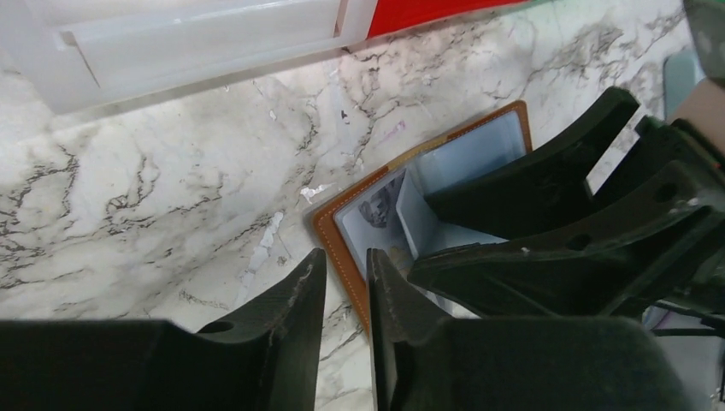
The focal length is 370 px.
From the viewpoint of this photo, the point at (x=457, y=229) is 24 cm away.
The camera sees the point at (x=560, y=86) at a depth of 29 cm.
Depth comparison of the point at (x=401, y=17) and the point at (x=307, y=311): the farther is the point at (x=401, y=17).
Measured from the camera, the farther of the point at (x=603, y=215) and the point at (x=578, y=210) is the point at (x=578, y=210).
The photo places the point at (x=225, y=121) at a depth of 17 cm.
